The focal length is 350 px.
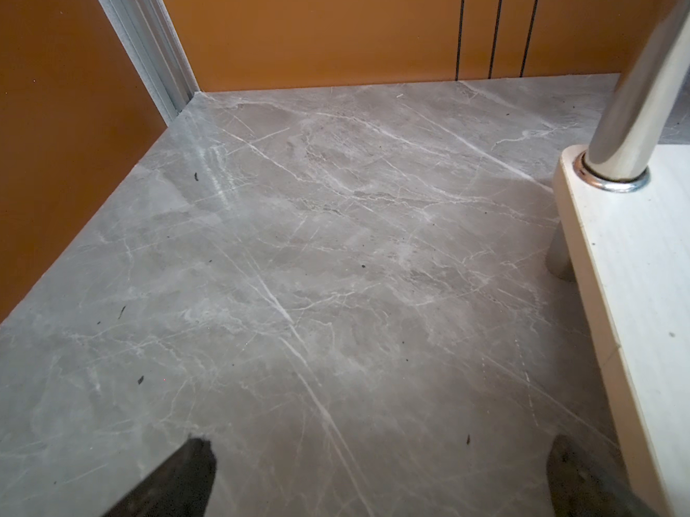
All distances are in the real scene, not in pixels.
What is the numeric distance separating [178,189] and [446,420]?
0.270m

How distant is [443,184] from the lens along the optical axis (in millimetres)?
262

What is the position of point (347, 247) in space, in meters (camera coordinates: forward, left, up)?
(0.237, -0.003, 0.007)

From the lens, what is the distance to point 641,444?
0.090 m

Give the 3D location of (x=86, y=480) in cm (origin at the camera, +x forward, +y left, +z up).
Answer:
(17.2, 11.7, -9.5)

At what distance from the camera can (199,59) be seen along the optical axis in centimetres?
43.9

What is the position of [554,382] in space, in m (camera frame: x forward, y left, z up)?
(0.159, -0.101, -0.056)

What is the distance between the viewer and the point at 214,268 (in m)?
0.244

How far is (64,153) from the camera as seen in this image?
0.325 meters

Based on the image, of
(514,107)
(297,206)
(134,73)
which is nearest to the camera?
(297,206)

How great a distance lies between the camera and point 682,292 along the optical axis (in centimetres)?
11.0

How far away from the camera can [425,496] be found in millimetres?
142

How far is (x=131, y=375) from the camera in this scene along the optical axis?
20.3 centimetres

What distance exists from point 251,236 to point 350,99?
195 millimetres

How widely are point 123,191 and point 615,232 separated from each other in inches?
14.02

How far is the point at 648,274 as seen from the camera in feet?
0.384

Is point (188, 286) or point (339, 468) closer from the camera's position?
point (339, 468)

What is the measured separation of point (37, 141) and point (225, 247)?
187 mm

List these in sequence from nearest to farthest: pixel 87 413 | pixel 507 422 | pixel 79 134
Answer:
pixel 507 422 → pixel 87 413 → pixel 79 134

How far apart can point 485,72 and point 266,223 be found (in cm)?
30.9

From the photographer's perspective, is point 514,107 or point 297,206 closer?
point 297,206

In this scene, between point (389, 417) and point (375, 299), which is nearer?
point (389, 417)

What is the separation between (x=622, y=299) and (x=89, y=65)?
45.3 cm
